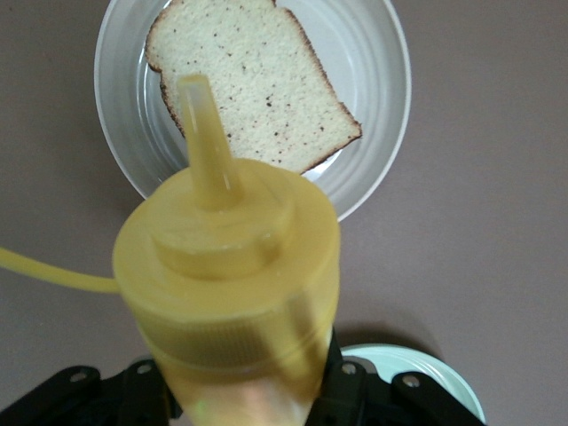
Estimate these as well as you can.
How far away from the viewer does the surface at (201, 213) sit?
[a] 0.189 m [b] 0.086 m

b

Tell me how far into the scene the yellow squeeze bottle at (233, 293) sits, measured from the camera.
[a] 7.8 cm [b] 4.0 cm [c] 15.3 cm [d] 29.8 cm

a

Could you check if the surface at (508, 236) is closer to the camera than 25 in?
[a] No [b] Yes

b

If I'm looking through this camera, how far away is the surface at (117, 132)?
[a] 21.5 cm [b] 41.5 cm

a

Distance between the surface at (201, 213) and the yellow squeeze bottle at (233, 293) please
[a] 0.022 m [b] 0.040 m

a

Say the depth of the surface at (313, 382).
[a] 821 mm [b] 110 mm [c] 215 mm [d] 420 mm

b

